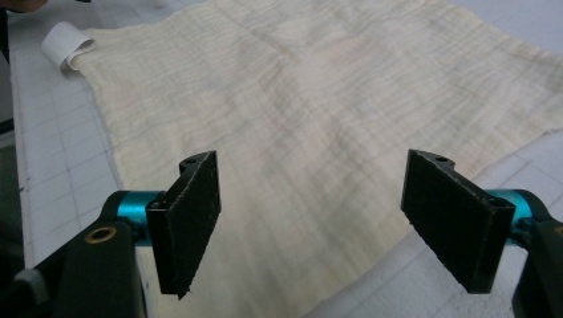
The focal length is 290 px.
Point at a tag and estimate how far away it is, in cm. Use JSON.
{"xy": [63, 43], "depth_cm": 24.5}
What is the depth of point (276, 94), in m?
0.20
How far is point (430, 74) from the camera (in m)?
0.20
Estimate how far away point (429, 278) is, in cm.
12.1
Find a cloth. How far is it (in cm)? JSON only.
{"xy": [299, 100], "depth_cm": 19.6}
